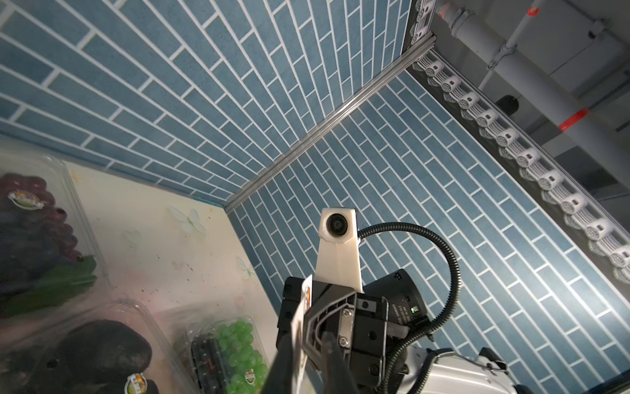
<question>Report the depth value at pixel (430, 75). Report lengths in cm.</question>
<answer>approx. 71.8 cm</answer>
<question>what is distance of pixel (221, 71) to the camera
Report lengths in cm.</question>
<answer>approx. 45.7 cm</answer>
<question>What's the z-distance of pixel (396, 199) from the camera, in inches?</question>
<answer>approx. 27.3 in</answer>
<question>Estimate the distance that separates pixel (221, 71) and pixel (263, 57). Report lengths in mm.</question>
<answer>approx. 95 mm</answer>
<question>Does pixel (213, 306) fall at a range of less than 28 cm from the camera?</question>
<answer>no</answer>
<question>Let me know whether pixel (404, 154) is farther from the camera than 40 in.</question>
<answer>no</answer>
